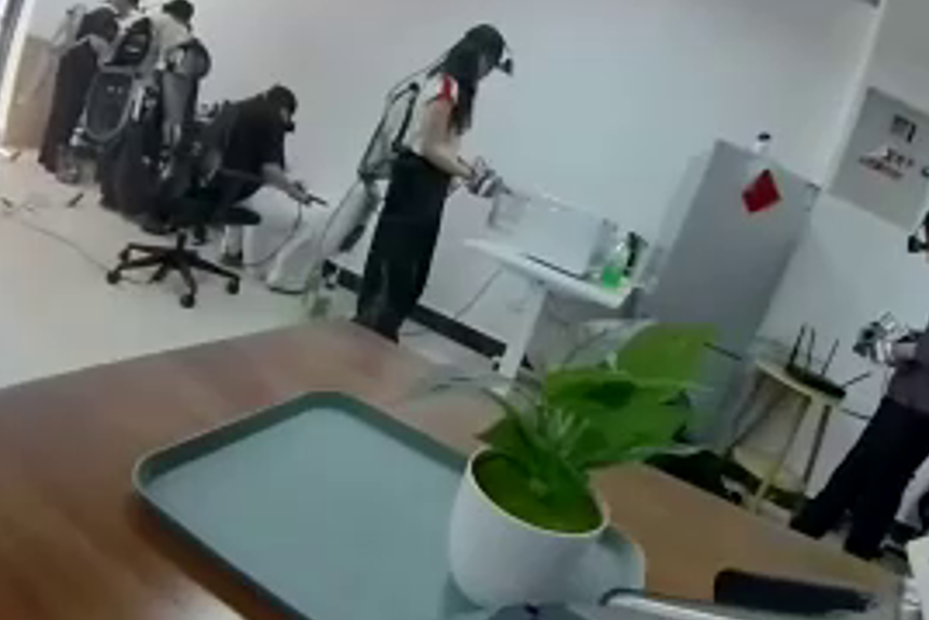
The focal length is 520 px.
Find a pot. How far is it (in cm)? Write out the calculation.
Pixel: (504, 562)
Endpoints: (452, 512), (574, 571)
Apparent size = √((574 - 452)² + (571 - 512)²) = 136 px
Actual size ≈ 8.2 cm
Depth = focal length · actual size / apparent size = 520 · 8.2 / 136 = 31.4 cm
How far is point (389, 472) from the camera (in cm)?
43.7
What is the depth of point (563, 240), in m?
2.001
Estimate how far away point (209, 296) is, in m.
2.461
